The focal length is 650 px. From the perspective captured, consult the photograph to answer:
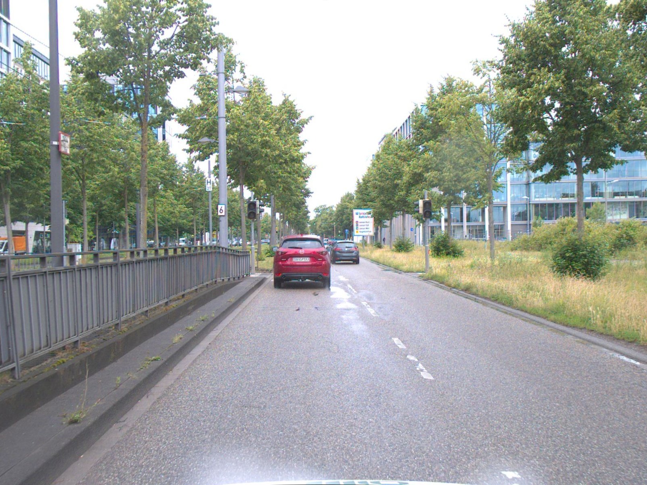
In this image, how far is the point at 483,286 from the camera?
18077mm

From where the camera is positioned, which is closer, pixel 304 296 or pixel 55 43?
pixel 55 43

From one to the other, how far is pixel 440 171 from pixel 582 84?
19981 millimetres

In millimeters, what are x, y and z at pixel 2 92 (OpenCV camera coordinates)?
(-14363, -6388, 29148)

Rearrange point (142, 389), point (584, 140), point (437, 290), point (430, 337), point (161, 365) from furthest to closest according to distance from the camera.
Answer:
point (584, 140) > point (437, 290) > point (430, 337) > point (161, 365) > point (142, 389)

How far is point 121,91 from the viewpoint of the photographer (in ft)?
38.2

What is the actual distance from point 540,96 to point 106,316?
16264 millimetres

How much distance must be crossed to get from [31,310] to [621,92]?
19815mm

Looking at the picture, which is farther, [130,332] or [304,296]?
[304,296]

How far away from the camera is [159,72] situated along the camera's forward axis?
11920 mm

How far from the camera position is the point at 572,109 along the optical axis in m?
20.8

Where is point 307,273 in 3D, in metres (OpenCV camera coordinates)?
(-0.50, 0.91, 19.78)

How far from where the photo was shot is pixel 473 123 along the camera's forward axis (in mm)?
33824

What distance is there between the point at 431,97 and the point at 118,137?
20191 mm

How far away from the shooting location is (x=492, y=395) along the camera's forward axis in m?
6.56

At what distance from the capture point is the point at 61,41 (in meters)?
6.59

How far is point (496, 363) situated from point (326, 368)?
2174 millimetres

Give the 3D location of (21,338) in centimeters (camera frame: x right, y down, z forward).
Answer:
(-247, 75, 535)

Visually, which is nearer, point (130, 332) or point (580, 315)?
point (130, 332)

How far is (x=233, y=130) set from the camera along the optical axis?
29.3 meters

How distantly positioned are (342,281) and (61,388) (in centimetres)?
1839

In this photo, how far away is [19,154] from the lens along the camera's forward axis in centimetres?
3271

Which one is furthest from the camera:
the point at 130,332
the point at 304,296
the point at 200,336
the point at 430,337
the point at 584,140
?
the point at 584,140
